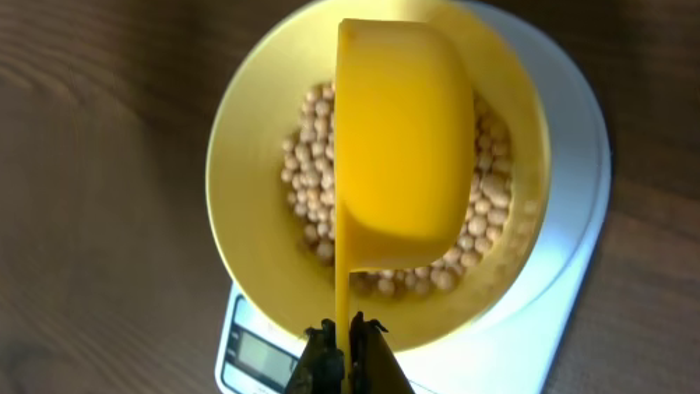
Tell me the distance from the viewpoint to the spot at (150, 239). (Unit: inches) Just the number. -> 11.7
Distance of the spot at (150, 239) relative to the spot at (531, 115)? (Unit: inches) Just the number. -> 10.0
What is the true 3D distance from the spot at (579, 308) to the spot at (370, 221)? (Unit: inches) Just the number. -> 5.6
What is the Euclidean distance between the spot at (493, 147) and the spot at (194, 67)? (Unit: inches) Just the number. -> 8.2
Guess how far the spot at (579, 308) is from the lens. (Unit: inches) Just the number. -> 7.6
